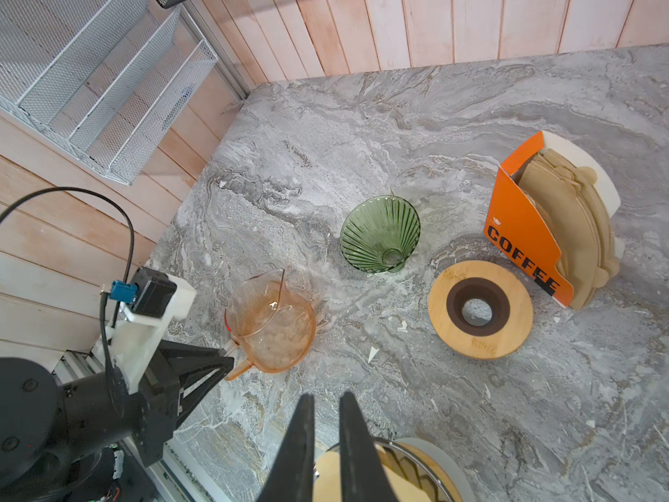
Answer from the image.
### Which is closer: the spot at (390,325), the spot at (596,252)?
The spot at (596,252), by the look of it.

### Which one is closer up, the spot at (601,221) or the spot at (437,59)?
The closer one is the spot at (601,221).

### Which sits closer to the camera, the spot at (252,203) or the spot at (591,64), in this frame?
It's the spot at (591,64).

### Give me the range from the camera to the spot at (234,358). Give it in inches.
Depth: 14.1 inches.

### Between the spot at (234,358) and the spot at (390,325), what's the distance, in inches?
They're about 7.8 inches apart.

